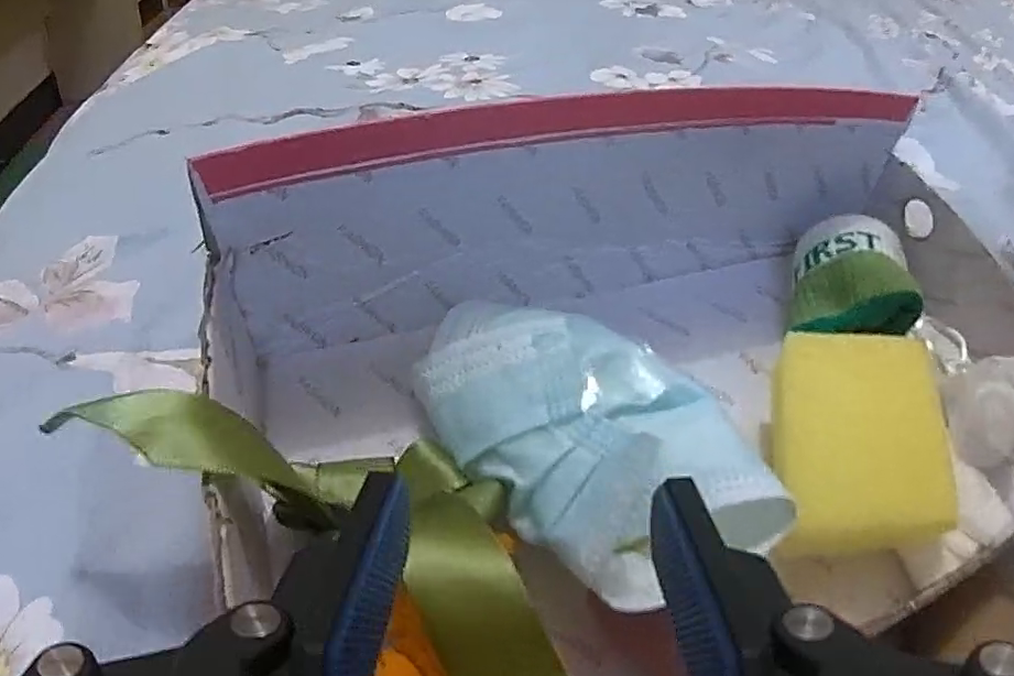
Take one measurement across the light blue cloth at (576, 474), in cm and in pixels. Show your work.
Physical size ~ 6.2 cm
Opposite edges: (527, 539), (663, 363)
Apparent size = sqrt((663 - 527)**2 + (539 - 363)**2) = 222 px
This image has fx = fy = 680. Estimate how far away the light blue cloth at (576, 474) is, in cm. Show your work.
Depth = focal length * physical size / apparent size = 680 * 6.2 / 222 = 19.0 cm
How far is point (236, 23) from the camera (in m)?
0.587
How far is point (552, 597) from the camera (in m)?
0.181
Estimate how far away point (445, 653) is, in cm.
13.8
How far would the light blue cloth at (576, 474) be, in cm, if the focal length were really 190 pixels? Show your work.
Depth = focal length * physical size / apparent size = 190 * 6.2 / 222 = 5.3 cm
